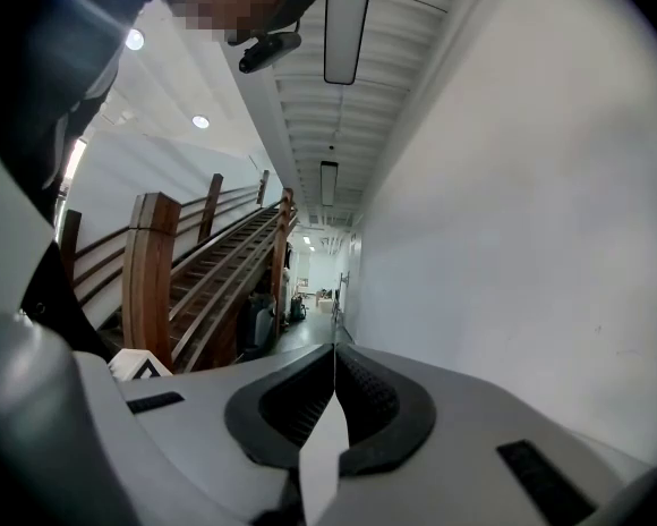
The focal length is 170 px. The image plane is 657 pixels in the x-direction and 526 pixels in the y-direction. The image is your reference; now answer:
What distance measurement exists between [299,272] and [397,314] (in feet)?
10.507

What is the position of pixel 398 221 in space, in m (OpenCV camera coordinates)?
(0.538, -0.324, 1.256)

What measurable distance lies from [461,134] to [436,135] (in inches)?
9.21

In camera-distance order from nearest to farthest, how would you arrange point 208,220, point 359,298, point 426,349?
point 426,349
point 359,298
point 208,220

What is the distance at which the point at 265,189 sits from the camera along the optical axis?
4.802 meters

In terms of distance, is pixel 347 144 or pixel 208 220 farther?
pixel 208 220

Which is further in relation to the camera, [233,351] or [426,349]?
[233,351]

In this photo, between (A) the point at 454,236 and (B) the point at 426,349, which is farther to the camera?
(B) the point at 426,349

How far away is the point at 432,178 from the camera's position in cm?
78.4

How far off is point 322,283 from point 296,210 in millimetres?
1784

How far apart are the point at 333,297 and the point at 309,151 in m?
3.053

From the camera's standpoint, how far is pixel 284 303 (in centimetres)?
295.9

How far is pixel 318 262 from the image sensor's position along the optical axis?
4.145 m

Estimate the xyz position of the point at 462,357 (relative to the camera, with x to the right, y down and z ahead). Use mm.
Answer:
(478, 340, 468)

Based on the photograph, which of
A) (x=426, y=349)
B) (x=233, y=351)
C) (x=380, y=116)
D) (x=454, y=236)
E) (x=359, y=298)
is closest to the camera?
(x=454, y=236)

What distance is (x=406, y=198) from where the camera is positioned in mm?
1126

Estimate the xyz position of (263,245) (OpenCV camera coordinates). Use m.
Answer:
(-0.773, -0.209, 1.979)

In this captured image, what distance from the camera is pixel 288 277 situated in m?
3.016

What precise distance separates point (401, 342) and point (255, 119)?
2.155 meters

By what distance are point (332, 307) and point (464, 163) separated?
3772mm

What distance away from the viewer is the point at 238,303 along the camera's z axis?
5.101ft

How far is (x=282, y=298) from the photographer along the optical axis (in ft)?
9.239

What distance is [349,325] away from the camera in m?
2.884
